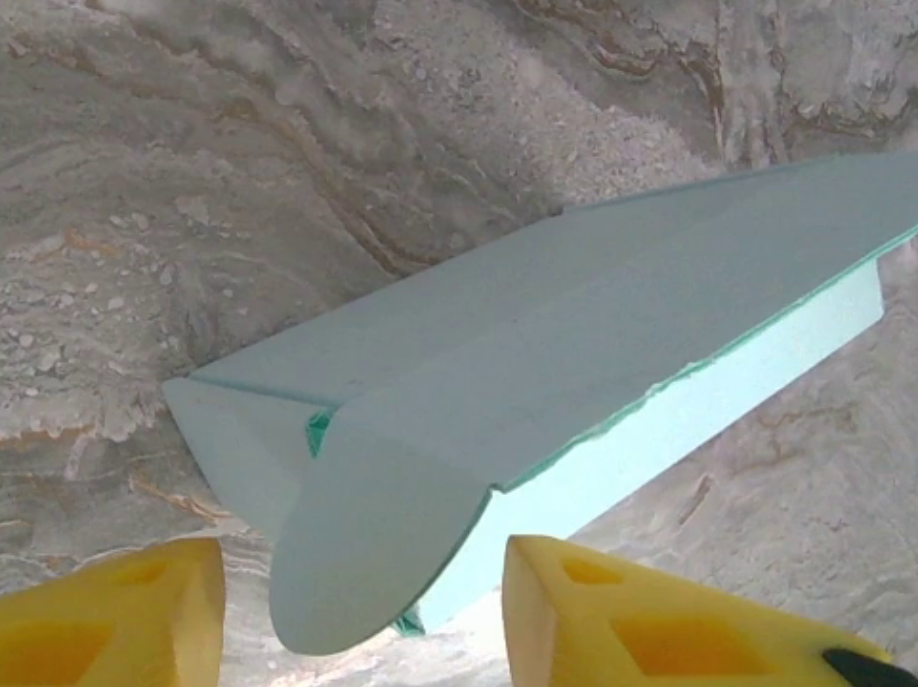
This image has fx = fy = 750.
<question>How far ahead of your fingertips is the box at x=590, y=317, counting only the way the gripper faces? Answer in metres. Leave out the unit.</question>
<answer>0.044</answer>
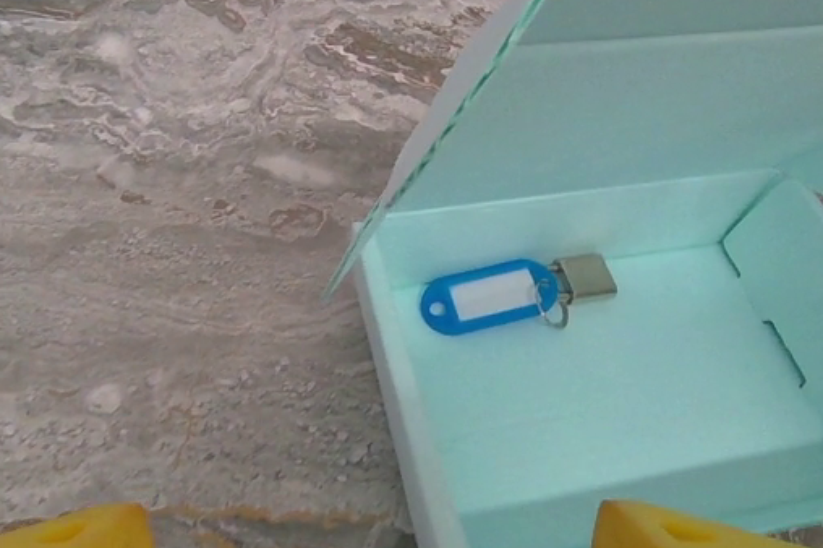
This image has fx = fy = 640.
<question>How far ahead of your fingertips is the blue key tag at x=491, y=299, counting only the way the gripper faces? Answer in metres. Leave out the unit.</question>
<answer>0.135</answer>
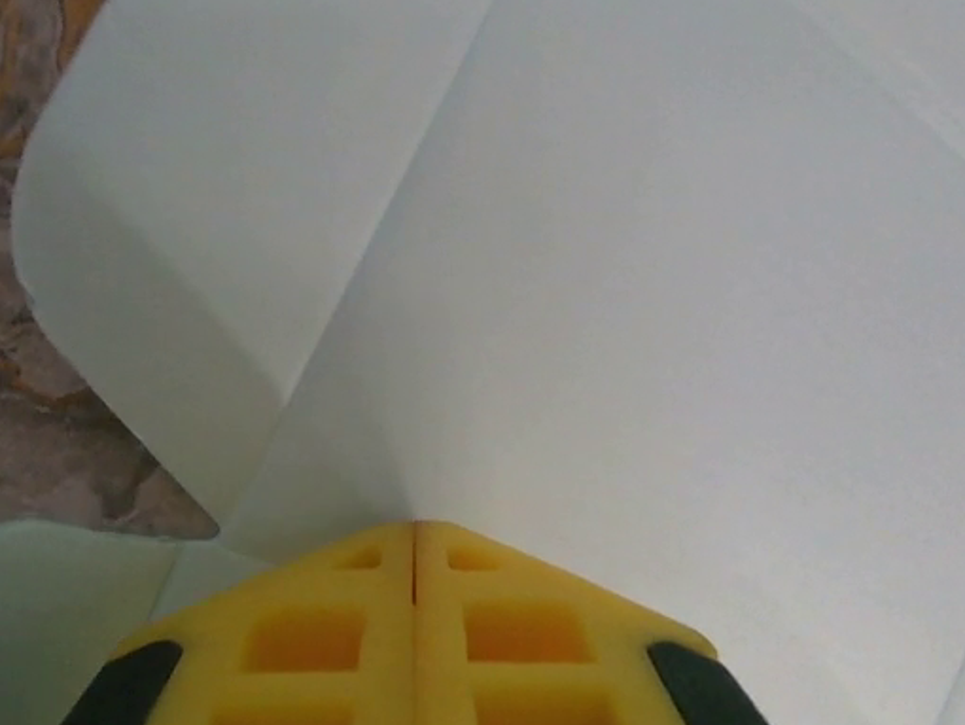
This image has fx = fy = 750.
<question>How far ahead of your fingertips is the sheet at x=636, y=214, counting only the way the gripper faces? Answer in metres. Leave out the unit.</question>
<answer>0.030</answer>
